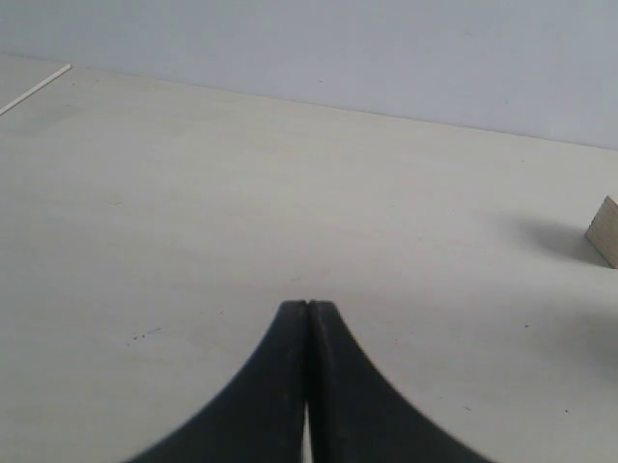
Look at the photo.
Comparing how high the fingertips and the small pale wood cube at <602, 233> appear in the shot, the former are lower.
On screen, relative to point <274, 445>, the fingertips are higher.
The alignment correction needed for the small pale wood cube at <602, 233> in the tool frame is 28 centimetres right and 11 centimetres down.
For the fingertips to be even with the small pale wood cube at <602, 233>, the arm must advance 32 centimetres.
